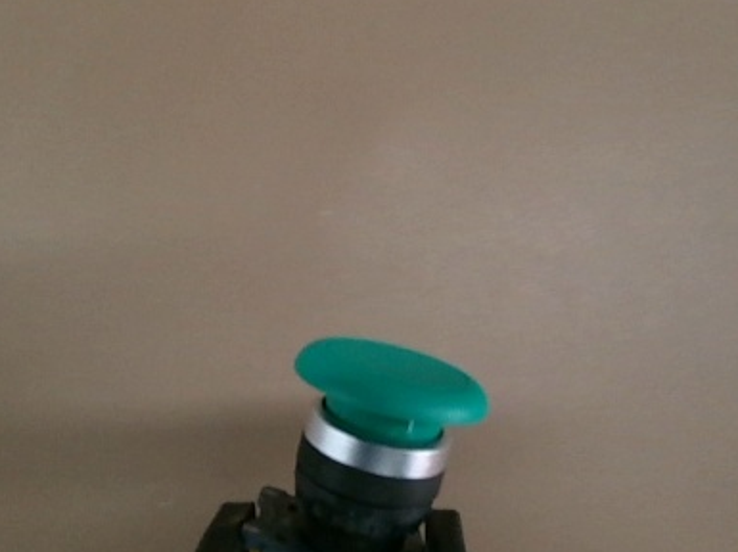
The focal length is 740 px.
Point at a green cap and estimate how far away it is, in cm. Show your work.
Location: (393, 395)
Endpoints: (297, 371), (481, 417)
Apparent size = √((481 − 297)² + (417 − 371)²) = 190 px
Physical size ≈ 3.8 cm
Distance = focal length × physical size / apparent size = 740 × 3.8 / 190 = 14.8 cm
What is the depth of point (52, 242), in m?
0.383
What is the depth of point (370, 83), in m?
0.378
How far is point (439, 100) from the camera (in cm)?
37.5
